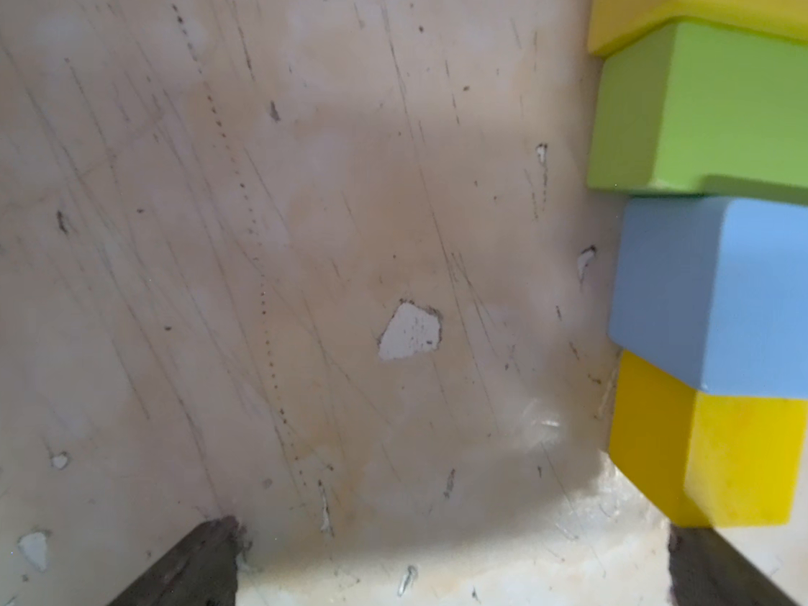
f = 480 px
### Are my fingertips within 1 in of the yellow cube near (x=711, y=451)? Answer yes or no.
No

